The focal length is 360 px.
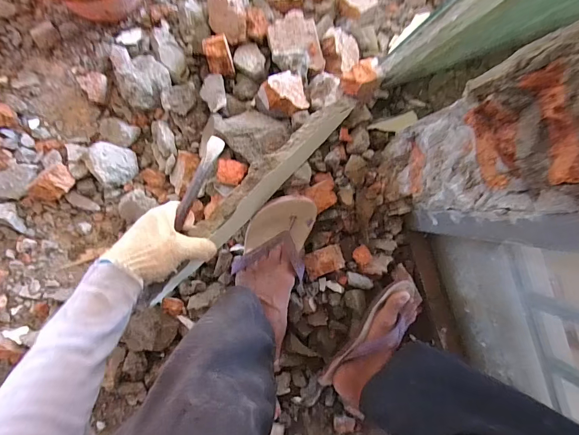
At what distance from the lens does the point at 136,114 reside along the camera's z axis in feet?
2.20

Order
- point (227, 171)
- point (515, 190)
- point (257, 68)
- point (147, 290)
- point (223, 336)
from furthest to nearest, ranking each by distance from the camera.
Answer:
point (257, 68) → point (227, 171) → point (147, 290) → point (515, 190) → point (223, 336)

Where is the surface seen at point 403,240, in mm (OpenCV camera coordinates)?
(217, 43, 677)

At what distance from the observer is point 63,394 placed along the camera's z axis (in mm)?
295

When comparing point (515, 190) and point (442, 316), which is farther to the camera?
point (442, 316)

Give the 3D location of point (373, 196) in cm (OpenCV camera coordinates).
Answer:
(14.8, -3.6, 62.1)

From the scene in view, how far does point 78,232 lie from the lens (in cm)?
68.1

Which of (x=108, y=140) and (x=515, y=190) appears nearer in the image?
(x=515, y=190)

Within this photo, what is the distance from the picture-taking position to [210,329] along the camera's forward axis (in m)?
0.34

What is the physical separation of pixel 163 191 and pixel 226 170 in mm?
161

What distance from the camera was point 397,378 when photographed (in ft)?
1.89

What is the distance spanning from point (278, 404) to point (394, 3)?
82.7 centimetres

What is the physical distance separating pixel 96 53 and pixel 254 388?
674 mm

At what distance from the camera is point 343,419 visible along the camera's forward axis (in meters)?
0.73

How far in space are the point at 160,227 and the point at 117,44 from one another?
0.44m

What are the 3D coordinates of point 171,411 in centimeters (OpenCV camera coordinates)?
(-7.1, 11.6, 21.3)

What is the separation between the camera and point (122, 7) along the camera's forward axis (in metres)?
0.63

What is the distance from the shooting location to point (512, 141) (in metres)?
0.31

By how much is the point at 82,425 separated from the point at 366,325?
17.46 inches

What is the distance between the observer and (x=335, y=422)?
2.404 feet

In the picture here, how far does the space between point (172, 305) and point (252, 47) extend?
490 mm

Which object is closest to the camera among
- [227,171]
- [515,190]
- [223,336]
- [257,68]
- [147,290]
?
[223,336]
